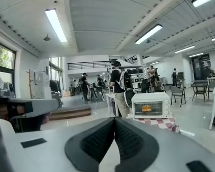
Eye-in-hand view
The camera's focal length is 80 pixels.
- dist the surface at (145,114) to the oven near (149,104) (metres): 0.13
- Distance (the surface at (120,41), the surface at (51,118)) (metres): 4.21
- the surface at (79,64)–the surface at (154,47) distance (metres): 4.75
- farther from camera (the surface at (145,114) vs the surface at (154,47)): surface at (154,47)
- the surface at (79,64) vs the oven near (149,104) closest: oven near (149,104)
